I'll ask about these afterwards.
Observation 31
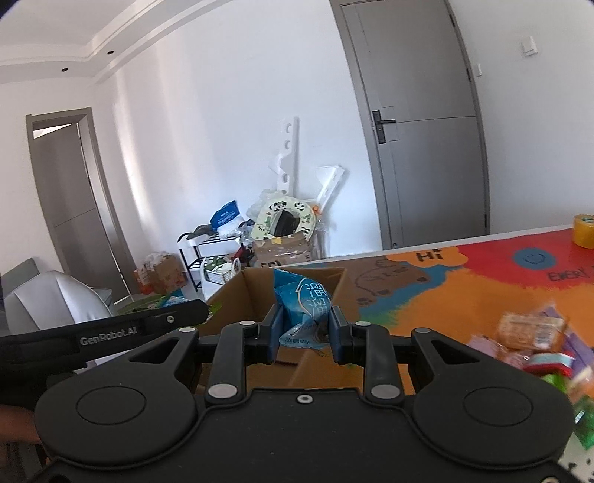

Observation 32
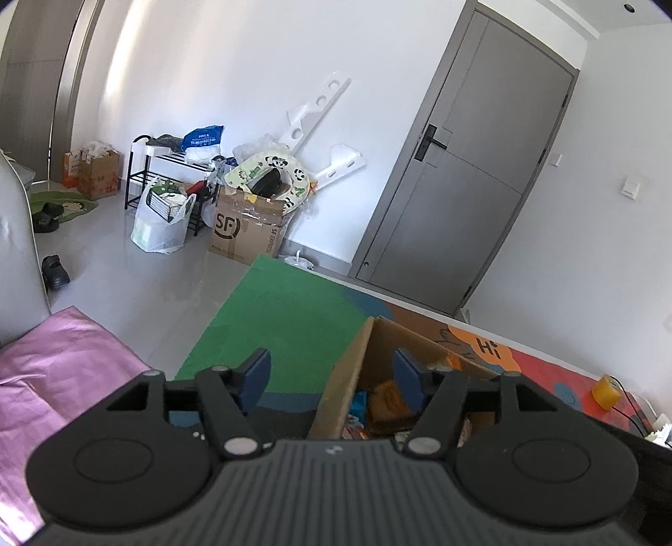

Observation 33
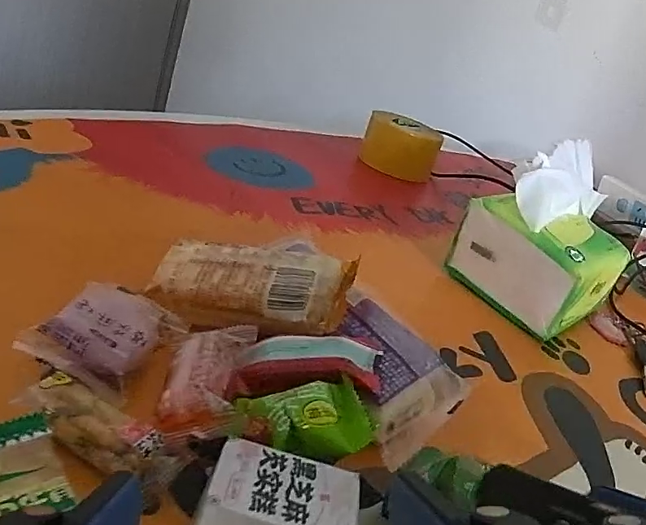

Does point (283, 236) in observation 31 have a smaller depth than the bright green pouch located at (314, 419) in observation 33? no
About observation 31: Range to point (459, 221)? 1.83 m
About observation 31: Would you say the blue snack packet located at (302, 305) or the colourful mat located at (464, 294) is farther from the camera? the colourful mat
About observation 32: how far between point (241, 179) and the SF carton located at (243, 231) 0.29 m
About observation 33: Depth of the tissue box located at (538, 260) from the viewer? 0.38 m
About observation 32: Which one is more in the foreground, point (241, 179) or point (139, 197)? point (241, 179)
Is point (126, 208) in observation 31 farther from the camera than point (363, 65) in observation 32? yes
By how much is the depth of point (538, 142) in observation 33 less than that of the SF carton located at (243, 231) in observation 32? 0.71 m
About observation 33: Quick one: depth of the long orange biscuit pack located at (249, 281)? 0.26 m
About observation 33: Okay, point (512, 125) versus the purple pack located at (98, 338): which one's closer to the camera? the purple pack located at (98, 338)
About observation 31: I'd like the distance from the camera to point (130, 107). 1.96 m
